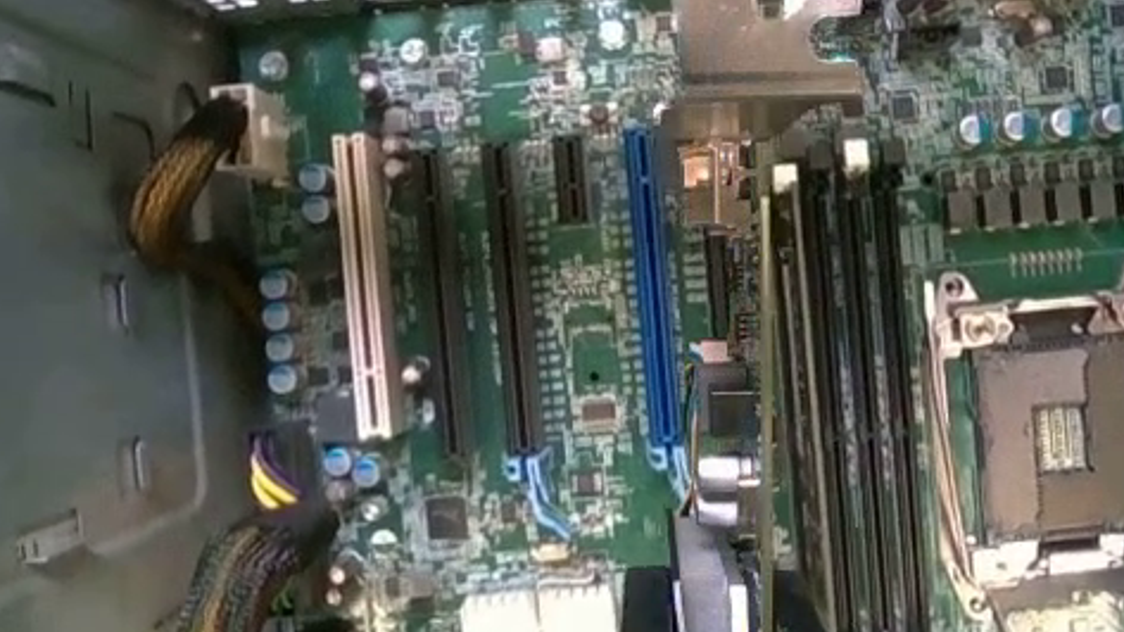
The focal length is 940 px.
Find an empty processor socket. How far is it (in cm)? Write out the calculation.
Pixel: (1063, 431)
Edge pixels: (1054, 297), (1075, 576)
Span in the image = √((1075 - 1054)² + (576 - 297)²) = 280 px
Actual span ≈ 8.1 cm
Distance = focal length × actual span / span in the image = 940 × 8.1 / 280 = 27.2 cm
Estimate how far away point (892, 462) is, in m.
0.27
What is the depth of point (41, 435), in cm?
18.7
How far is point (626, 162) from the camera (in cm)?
26.7
